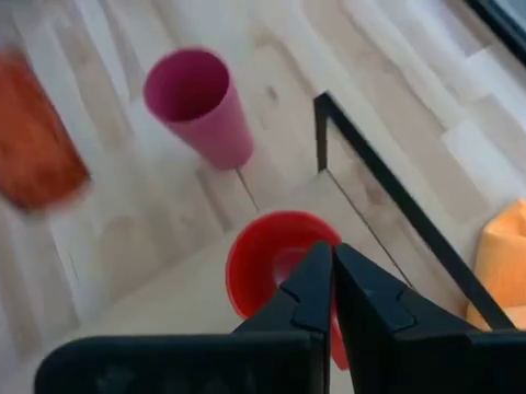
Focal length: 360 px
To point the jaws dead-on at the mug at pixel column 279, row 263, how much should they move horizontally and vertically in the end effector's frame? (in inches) Left: 1.3 in; down: 4.7 in
